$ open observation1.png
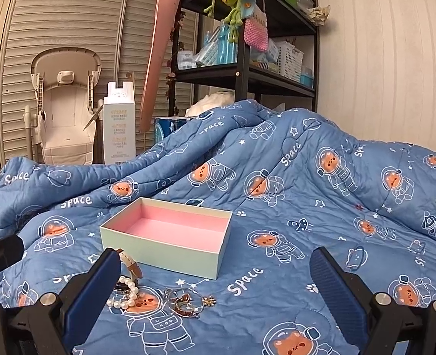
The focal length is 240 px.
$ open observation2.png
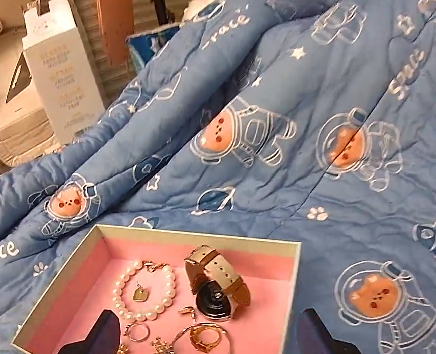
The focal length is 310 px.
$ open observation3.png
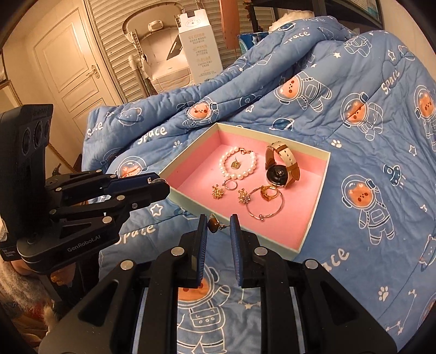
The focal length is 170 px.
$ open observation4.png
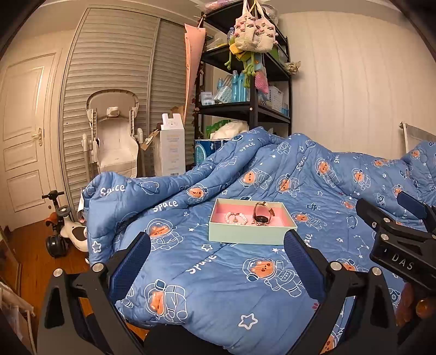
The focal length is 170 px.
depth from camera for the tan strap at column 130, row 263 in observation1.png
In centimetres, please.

28

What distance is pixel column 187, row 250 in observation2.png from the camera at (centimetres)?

27

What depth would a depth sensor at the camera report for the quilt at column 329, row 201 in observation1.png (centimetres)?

55

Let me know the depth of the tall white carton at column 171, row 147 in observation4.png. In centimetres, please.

74

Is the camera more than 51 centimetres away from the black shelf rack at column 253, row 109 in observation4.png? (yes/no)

yes

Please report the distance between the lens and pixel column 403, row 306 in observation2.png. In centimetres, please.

21

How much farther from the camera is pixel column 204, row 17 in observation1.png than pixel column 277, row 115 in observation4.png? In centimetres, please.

76

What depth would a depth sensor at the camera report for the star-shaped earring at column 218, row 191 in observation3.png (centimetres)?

24

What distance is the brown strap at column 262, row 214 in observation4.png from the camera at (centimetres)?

49

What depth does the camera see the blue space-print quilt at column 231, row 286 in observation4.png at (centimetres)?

23

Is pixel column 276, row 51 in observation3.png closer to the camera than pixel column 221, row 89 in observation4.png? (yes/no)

yes

